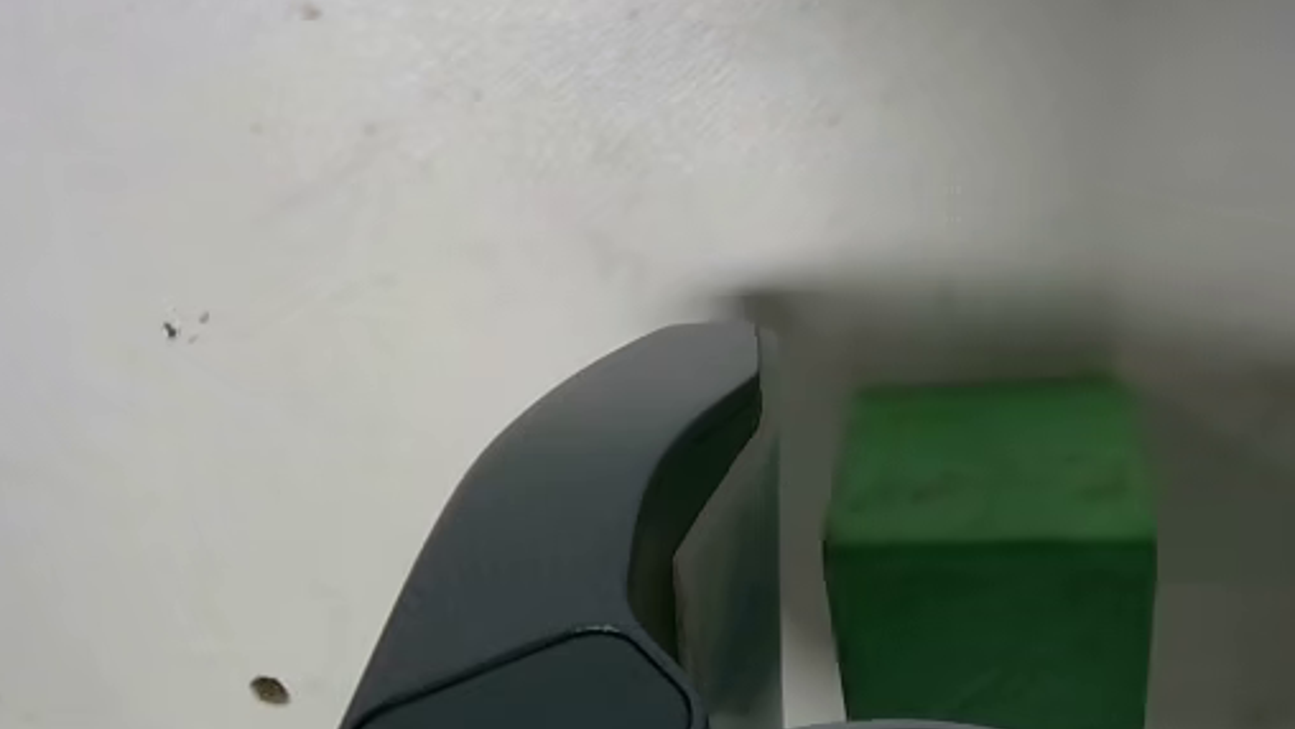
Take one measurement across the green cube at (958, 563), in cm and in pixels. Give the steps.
Real size ~ 3.7 cm
Endpoints: (827, 563), (1153, 563)
Apparent size = 1153 - 827 = 326 px
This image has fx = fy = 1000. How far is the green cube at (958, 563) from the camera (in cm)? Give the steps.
Distance = focal length * real size / apparent size = 1000 * 3.7 / 326 = 11.3 cm
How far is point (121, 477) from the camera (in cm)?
19.0
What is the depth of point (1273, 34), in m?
0.114
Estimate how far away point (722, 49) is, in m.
0.126
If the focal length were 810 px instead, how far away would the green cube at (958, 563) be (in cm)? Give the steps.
Distance = focal length * real size / apparent size = 810 * 3.7 / 326 = 9.2 cm
